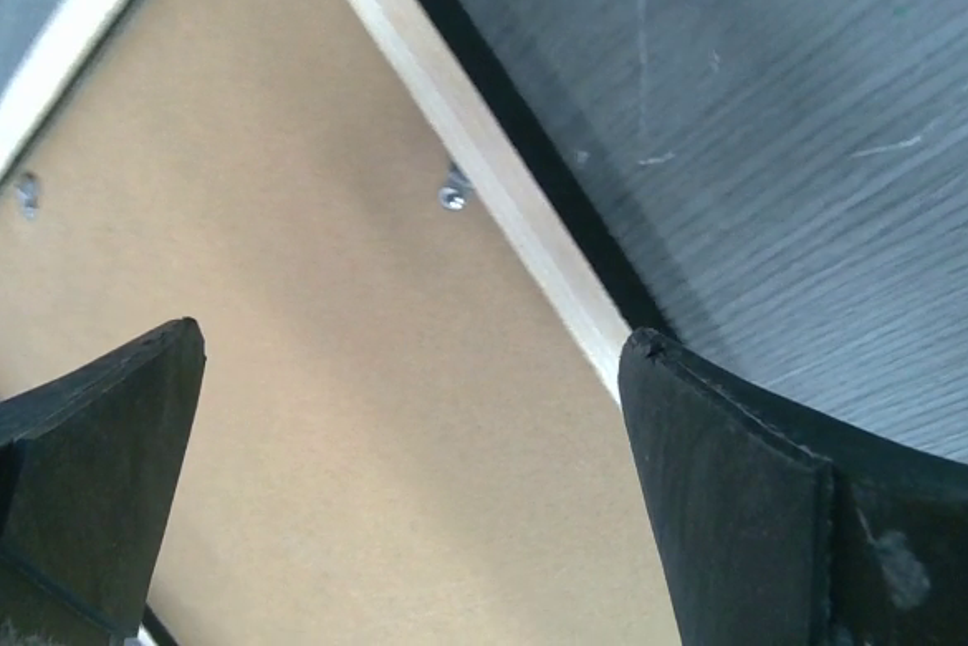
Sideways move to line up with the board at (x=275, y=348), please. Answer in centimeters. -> Left 5.0cm
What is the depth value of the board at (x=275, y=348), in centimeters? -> Approx. 26.1cm
